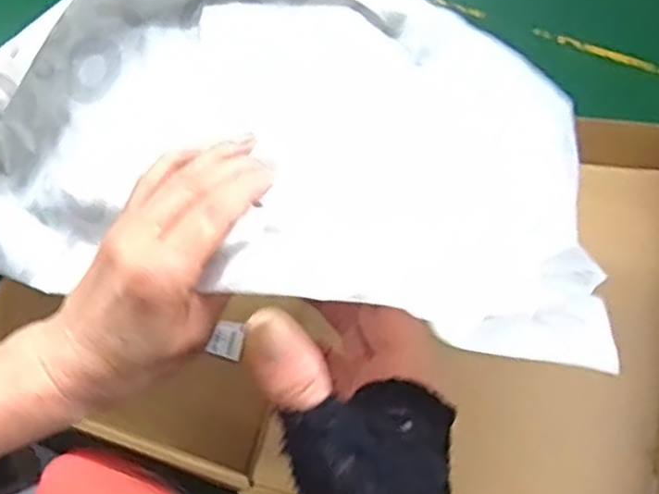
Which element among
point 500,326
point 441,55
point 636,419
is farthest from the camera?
point 636,419

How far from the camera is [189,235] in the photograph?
0.986 feet

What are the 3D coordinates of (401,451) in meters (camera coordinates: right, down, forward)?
(0.023, 0.073, 0.270)

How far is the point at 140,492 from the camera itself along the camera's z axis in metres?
0.526

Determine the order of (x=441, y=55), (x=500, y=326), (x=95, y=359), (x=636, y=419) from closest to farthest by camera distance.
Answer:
(x=500, y=326) < (x=95, y=359) < (x=441, y=55) < (x=636, y=419)

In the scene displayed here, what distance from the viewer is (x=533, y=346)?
0.251m

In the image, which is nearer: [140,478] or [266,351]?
[266,351]

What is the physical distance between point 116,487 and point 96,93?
11.44 inches

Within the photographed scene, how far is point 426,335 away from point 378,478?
10.77 inches

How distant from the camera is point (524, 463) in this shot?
506mm

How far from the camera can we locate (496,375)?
524 millimetres

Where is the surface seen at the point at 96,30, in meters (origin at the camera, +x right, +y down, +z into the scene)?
(-0.162, -0.152, 0.482)

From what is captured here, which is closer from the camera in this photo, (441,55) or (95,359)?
(95,359)

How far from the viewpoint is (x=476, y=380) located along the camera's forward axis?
525 mm

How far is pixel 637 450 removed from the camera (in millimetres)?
499

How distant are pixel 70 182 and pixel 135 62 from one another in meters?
0.098

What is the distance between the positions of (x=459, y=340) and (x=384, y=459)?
52mm

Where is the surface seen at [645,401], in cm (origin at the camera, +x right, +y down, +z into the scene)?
(19.2, 9.7, 51.2)

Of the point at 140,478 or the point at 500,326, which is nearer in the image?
the point at 500,326

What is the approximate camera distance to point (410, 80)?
42.6cm

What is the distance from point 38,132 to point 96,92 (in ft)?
0.219

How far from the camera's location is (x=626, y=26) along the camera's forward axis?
42.19 inches

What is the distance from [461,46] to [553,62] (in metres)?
0.489
